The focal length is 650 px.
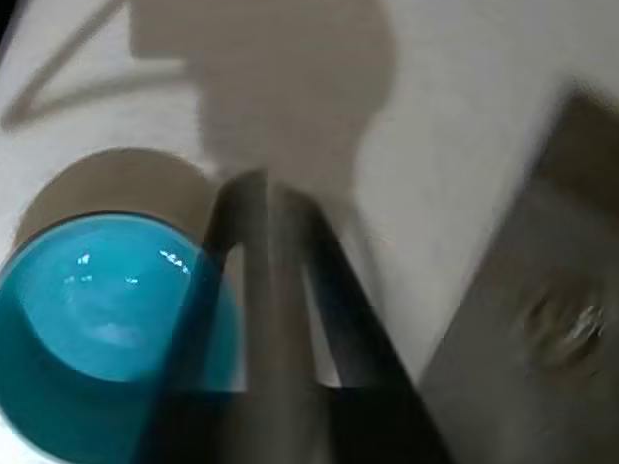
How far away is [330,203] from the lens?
14.37 inches

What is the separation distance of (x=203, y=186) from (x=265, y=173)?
34mm

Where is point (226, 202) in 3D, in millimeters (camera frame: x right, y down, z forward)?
(-44, -16, 343)

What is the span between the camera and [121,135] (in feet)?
1.079

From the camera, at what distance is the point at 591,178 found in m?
0.420

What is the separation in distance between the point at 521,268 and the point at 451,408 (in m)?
0.092

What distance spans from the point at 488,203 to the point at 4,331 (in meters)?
0.274

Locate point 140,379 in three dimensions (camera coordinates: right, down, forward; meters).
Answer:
(-0.089, 0.078, 0.336)

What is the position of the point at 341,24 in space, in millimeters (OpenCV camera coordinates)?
(16, -113, 360)

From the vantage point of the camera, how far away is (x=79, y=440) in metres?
0.293

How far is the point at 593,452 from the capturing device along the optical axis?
43.6 cm

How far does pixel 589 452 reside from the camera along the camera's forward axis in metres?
0.434

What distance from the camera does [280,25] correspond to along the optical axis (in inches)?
13.75

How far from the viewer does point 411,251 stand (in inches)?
15.07

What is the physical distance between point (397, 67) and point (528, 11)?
0.290ft

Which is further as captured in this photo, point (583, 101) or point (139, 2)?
point (583, 101)

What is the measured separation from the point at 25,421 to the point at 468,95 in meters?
0.293

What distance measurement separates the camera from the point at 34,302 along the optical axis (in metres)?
0.304

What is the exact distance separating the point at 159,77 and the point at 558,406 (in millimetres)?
308
